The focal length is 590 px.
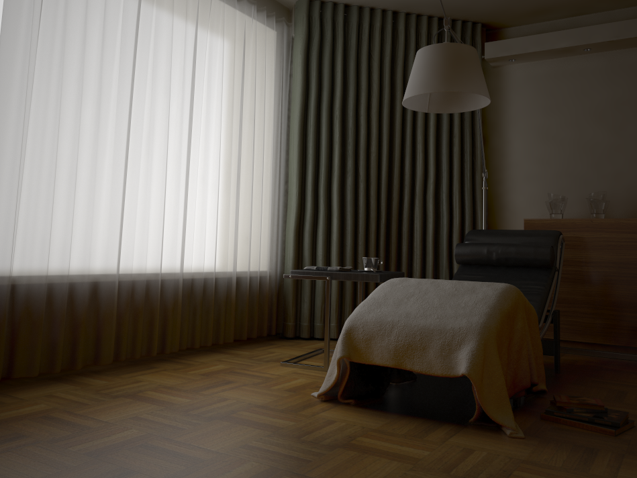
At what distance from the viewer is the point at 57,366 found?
9.04 feet

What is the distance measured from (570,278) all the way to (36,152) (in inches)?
131

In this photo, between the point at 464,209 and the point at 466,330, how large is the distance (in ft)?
7.92

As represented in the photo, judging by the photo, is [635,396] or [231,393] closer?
[231,393]

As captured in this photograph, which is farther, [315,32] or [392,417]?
[315,32]

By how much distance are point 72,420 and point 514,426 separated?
1568mm

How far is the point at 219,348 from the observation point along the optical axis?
378 centimetres

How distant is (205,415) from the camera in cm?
230

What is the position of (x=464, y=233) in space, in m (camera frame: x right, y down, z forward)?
(1.12, -0.05, 4.52)

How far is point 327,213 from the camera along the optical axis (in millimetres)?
4331

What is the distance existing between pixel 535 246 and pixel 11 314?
272 cm

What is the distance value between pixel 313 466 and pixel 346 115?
118 inches

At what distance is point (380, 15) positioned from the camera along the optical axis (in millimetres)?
4371

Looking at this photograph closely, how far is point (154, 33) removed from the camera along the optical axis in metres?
3.20

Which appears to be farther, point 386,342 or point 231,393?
point 231,393

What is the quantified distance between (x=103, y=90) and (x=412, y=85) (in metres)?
1.56

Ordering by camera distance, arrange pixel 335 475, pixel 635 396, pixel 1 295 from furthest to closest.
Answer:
1. pixel 635 396
2. pixel 1 295
3. pixel 335 475

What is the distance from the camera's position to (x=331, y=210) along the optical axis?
429 centimetres

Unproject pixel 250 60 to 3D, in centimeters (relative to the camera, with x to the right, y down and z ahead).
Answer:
(-46, -121, 394)

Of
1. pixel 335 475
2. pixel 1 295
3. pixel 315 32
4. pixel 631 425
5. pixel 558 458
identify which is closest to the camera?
pixel 335 475

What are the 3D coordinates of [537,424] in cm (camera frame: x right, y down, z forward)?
(83, 70, 230)

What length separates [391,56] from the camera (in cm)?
448

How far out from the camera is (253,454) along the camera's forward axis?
189 cm
